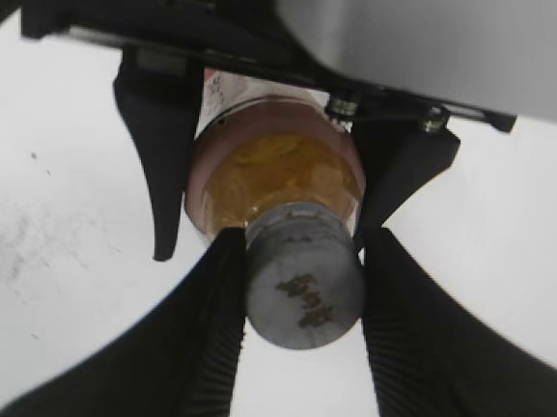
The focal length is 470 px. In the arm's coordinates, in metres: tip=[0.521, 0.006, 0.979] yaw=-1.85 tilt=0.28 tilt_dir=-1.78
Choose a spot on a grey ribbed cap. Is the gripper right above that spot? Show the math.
Grey ribbed cap: at (304, 287)
Going straight down, the gripper lands at: (306, 267)
Offset right in the picture ≈ -0.007 m
Offset up in the picture ≈ 0.009 m (measured parallel to the ground, though from here the point appears below the landing spot)
Picture right, in the arm's axes = (cos(yaw), sin(yaw)) = (cos(-1.85), sin(-1.85)) = (-0.276, -0.961)
Picture up, in the arm's axes = (-sin(yaw), cos(yaw)) = (0.961, -0.276)
Move = offset right · picture right + offset up · picture up = -0.007 · (-0.276, -0.961) + 0.009 · (0.961, -0.276) = (0.011, 0.004) m
New position = tip + move = (0.521, 0.006) + (0.011, 0.004) = (0.532, 0.010) m
Length of the move = √(0.011² + 0.004²) = 0.012 m
Lined up (within 0.02 m)? 0.012 < 0.02, so yes
